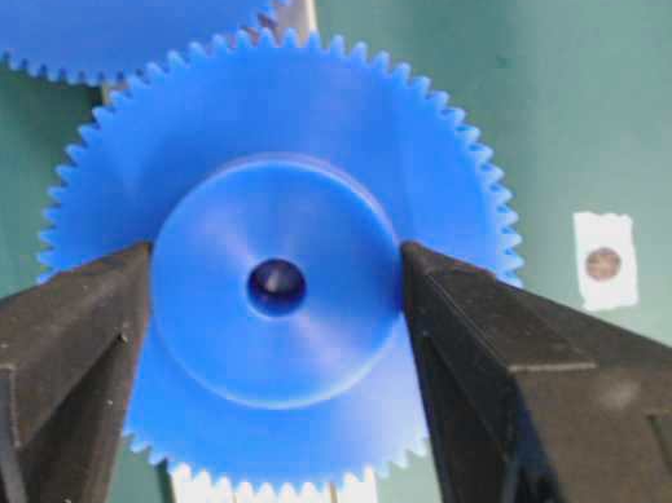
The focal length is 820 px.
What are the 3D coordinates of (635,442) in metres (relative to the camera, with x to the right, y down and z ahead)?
(0.029, 0.018, 0.081)

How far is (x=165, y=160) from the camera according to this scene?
0.161 meters

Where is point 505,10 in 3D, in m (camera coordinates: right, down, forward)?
(0.039, -0.055, 0.190)

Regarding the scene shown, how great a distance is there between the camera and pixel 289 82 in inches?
6.26

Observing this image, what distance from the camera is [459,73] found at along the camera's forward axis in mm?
193

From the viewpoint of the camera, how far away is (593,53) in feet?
0.621

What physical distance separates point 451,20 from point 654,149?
2.18 inches

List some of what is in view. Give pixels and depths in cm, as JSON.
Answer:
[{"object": "hub", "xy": [277, 286], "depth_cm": 16.5}]

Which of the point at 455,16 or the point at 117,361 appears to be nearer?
the point at 117,361

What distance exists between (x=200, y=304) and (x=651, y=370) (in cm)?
9.1

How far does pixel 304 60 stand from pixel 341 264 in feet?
0.132

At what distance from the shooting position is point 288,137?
0.528ft

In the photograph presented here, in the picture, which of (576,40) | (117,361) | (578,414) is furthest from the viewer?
(576,40)

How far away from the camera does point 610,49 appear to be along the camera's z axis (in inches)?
7.44

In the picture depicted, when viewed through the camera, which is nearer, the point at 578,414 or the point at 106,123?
the point at 578,414

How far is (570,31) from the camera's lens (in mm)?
189

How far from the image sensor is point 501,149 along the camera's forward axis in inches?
7.71

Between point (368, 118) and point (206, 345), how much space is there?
5.5cm
